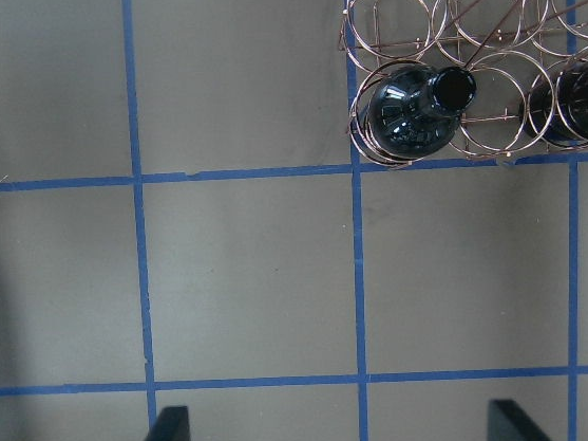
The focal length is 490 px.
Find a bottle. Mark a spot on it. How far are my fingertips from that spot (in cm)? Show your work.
Where the fingertips would meet: pixel (336, 413), depth ≈ 16.0 cm
Bottle: pixel (405, 94), depth ≈ 36.0 cm
Ahead = object depth - fingertip depth = 36.0 - 16.0 = 20.0 cm
Right of the fingertips ≈ 6.5 cm
Down from the fingertips ≈ -15.9 cm
Straight-line distance = √(ahead² + right² + down²) = √(20.0² + 6.5² + (-15.9)²) = 26.4 cm
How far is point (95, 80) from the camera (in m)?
0.540
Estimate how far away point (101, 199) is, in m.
0.550
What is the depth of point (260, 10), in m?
0.529
